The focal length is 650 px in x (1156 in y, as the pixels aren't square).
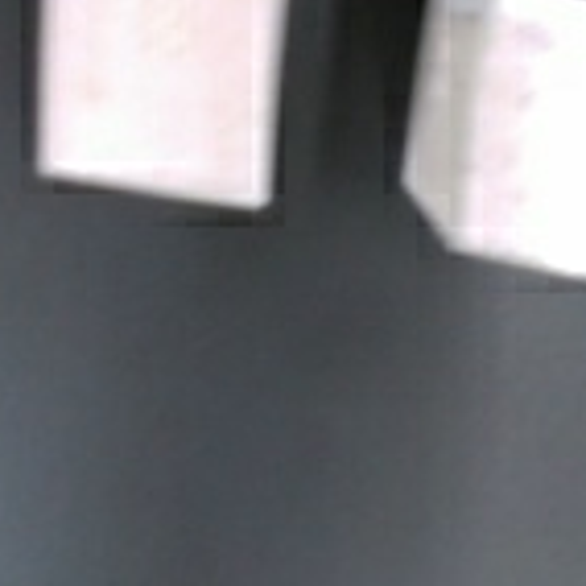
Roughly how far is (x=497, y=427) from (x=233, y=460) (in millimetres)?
54

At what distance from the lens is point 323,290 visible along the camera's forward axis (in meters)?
0.12

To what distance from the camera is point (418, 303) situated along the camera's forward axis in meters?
0.13

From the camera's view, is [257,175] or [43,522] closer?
[257,175]

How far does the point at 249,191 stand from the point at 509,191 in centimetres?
3.6

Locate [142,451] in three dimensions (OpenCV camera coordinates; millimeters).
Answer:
(-29, 17, 127)

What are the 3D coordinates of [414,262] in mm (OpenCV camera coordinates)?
(23, -3, 125)

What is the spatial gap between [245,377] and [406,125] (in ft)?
0.13

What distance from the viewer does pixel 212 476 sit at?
0.13 m

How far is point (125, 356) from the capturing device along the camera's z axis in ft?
0.41

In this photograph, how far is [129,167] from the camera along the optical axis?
85 millimetres

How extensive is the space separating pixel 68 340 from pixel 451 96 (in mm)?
73

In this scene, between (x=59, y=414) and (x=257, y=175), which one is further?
(x=59, y=414)

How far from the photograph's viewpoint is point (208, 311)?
12.4cm

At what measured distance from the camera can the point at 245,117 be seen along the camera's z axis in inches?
3.36

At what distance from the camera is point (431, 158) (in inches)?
4.15

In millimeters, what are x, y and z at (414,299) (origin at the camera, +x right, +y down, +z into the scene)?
(24, 1, 127)

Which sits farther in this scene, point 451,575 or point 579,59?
point 451,575

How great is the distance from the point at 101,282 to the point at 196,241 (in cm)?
1.8

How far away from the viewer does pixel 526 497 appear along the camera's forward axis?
0.14 metres

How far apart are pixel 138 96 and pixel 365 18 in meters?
0.05
